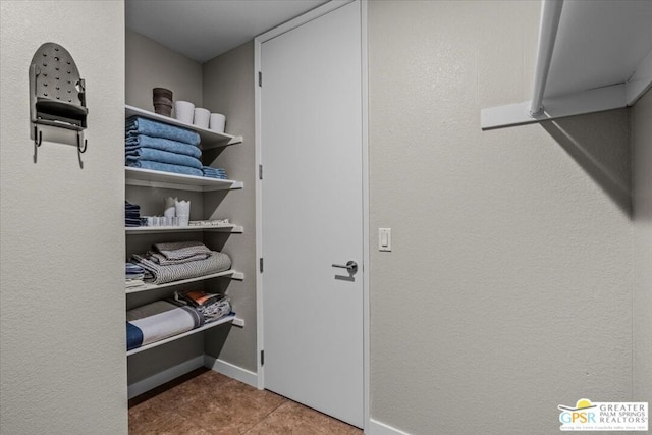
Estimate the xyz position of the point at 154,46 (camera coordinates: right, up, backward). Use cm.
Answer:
(-125, 125, -232)

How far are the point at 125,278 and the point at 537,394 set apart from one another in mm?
2005

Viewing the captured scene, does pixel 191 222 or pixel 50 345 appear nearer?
pixel 50 345

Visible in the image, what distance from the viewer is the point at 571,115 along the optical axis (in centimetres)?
126

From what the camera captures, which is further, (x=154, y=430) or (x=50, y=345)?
(x=154, y=430)

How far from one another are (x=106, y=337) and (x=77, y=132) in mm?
937

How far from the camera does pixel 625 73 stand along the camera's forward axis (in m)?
1.09

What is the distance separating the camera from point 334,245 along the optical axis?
1920 millimetres

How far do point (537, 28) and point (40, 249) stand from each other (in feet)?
7.32

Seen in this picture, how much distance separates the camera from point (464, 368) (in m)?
1.50

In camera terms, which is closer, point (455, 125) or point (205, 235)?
point (455, 125)

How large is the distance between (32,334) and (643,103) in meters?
2.39

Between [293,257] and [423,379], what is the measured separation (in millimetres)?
1022

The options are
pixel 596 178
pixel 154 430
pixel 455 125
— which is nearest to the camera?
pixel 596 178

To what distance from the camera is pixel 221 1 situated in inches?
74.7

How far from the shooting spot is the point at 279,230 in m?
2.16

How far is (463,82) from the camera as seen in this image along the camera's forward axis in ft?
4.91

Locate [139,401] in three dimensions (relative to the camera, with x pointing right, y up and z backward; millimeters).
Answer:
(-1234, -1217, -2098)

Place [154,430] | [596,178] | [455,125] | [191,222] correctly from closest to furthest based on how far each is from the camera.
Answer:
[596,178], [455,125], [154,430], [191,222]

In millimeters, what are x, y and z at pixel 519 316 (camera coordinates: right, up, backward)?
(833, -427, -1372)

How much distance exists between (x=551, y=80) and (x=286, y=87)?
4.89ft

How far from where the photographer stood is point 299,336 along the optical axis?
6.82 feet

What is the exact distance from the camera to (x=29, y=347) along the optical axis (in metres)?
1.26
